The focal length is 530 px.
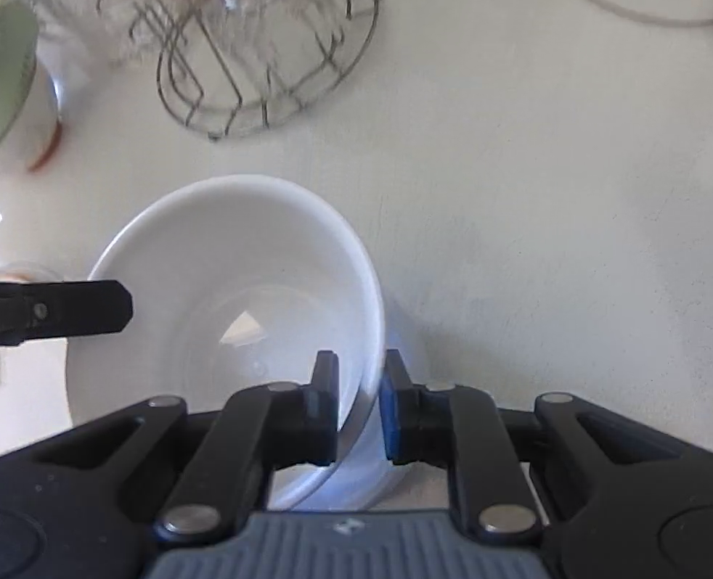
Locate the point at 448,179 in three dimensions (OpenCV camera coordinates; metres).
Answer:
(0.048, -0.057, 0.275)

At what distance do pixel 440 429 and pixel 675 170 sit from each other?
0.731ft

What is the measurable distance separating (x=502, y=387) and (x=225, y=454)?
0.19m

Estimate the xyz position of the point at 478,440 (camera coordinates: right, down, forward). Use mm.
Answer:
(19, 24, 80)

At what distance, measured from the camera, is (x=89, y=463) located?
0.249 ft

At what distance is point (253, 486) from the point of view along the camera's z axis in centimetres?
7.1

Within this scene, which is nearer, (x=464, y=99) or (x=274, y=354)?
(x=274, y=354)

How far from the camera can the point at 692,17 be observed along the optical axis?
243 millimetres

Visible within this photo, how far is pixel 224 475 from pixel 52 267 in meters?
0.34

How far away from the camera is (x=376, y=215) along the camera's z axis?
28.2 cm

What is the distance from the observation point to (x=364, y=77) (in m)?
0.31

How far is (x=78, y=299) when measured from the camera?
153 millimetres

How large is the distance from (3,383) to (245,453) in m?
0.34

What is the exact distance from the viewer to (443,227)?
10.61 inches

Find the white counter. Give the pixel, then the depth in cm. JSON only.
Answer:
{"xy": [596, 221], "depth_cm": 24.6}

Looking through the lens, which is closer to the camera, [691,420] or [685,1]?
[691,420]

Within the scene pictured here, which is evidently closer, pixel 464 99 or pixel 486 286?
pixel 486 286

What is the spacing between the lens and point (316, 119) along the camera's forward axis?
0.31 metres
